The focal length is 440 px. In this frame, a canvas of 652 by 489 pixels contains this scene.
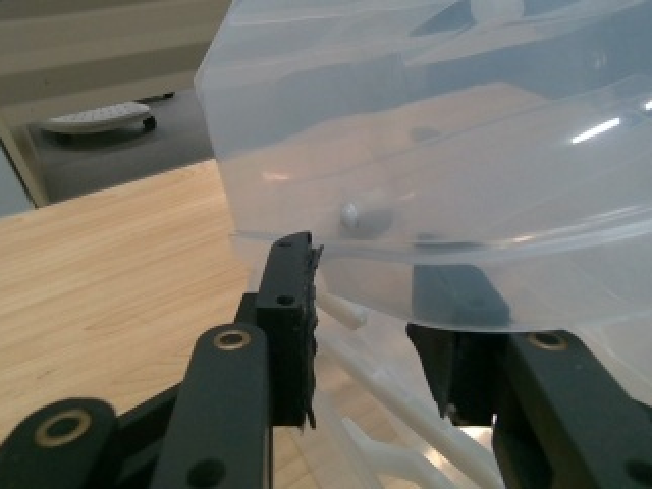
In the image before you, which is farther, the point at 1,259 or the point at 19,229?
the point at 19,229

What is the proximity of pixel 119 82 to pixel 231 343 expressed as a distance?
54.47 inches

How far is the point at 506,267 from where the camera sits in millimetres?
75

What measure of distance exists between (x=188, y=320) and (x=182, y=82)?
3.941 ft

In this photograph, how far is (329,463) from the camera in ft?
0.79

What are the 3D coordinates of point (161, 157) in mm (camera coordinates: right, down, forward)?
(-607, -321, 1613)

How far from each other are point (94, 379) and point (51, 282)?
110 mm

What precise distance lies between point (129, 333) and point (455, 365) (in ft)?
0.92

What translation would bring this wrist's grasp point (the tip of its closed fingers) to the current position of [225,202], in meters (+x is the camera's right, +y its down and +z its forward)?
(-0.106, -0.047, 0.314)

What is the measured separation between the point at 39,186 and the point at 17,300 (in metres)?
1.20

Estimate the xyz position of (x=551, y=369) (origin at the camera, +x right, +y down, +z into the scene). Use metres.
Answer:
(0.033, 0.018, 0.065)

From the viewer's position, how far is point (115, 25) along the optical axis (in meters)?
1.15

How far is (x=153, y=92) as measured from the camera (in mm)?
1303

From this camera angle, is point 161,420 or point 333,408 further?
point 333,408

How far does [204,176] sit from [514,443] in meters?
0.43

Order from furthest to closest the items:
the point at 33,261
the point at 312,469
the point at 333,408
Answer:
the point at 33,261 > the point at 333,408 > the point at 312,469

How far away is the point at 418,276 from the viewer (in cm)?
8.4

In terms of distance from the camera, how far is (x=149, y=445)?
6.6 cm

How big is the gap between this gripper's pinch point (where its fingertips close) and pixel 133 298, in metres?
0.27

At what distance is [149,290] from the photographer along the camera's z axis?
339mm

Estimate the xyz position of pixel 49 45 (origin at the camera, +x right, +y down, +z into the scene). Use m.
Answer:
(-0.708, -0.510, 1.101)

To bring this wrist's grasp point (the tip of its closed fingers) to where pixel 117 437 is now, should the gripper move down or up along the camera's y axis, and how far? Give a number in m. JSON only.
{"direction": "down", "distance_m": 0.020}

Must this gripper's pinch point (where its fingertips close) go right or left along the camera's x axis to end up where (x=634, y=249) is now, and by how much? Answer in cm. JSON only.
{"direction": "right", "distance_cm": 4.2}

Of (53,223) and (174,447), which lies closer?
(174,447)

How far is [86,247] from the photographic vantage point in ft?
1.23

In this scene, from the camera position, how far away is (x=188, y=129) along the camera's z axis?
5.855 feet

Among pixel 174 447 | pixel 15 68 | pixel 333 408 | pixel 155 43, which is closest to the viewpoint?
pixel 174 447
